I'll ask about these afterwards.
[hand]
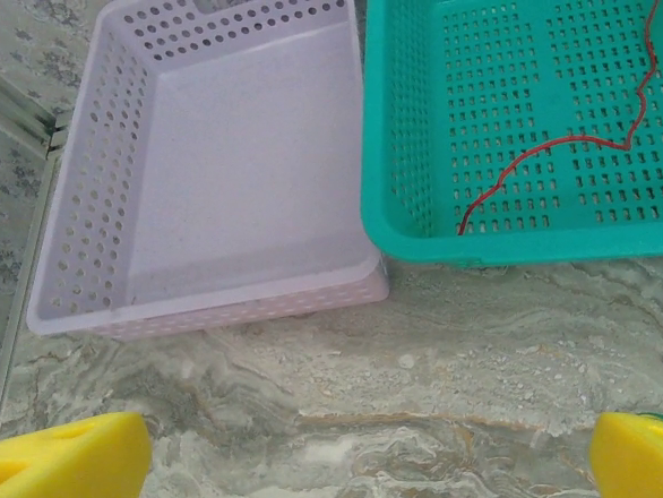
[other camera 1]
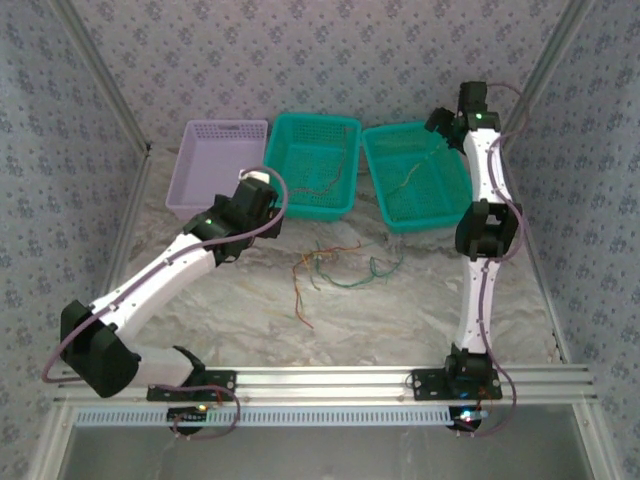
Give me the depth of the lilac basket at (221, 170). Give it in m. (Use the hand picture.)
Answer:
About 0.423 meters
